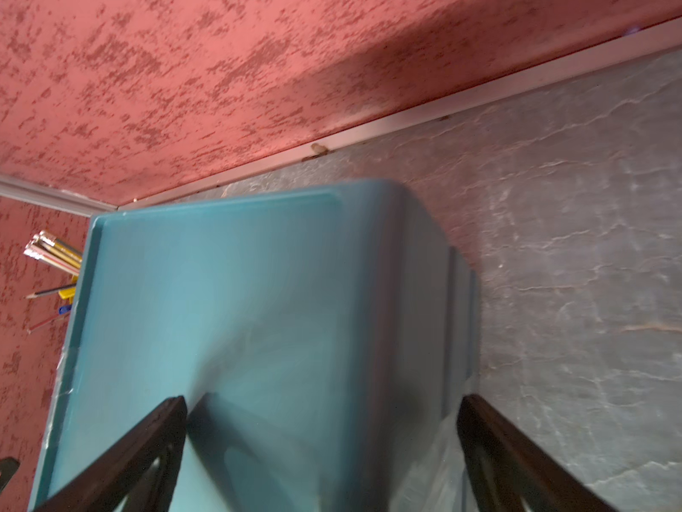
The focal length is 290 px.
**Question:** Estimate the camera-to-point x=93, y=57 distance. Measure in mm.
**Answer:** 271mm

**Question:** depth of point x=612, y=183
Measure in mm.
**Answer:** 230mm

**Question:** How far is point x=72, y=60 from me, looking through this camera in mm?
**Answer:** 273mm

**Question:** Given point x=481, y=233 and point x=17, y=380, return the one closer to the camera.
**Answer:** Point x=481, y=233

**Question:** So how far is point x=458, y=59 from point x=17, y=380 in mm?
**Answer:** 959mm

